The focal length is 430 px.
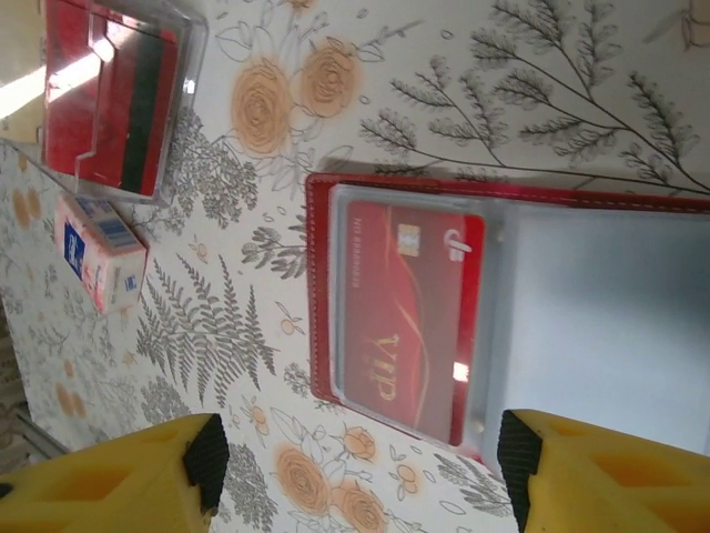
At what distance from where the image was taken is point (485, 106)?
5.43 inches

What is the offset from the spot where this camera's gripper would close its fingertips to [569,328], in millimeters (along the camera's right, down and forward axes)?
(62, -17, 35)

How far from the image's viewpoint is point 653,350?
117mm

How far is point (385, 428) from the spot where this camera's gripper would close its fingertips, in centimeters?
10.6

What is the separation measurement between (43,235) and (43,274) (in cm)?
4.5

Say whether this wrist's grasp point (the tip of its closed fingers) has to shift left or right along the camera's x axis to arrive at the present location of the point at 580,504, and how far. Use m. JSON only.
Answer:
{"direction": "right", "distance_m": 0.031}

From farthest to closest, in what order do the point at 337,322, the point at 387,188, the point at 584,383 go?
the point at 337,322, the point at 387,188, the point at 584,383

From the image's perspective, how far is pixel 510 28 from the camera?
129 mm

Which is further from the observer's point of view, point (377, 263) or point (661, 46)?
point (377, 263)

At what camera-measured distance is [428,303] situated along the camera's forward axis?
0.15 m

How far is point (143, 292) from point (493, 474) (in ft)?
0.82

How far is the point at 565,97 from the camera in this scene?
0.12 meters

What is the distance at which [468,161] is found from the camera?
145 mm

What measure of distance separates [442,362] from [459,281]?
0.103 feet

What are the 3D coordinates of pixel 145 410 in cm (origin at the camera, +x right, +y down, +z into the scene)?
(-16.8, 11.4, 34.0)

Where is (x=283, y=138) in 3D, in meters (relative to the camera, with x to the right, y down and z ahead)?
(-0.033, -0.057, 0.193)

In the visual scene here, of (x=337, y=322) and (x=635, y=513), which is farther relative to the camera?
(x=337, y=322)

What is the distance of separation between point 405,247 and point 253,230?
95 mm

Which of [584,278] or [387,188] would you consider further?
[387,188]

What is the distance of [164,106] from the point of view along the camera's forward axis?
223 mm

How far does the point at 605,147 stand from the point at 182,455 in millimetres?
128

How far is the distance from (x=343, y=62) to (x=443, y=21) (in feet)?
0.14

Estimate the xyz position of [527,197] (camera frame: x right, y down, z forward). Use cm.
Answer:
(5.2, -2.1, 13.3)

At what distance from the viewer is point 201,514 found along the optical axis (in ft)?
0.26

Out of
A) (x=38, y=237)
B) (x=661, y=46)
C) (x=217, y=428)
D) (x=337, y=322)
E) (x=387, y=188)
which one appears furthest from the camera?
(x=38, y=237)

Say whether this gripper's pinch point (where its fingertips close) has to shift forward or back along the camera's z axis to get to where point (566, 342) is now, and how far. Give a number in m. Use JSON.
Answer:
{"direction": "forward", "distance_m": 0.036}

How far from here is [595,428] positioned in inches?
3.10
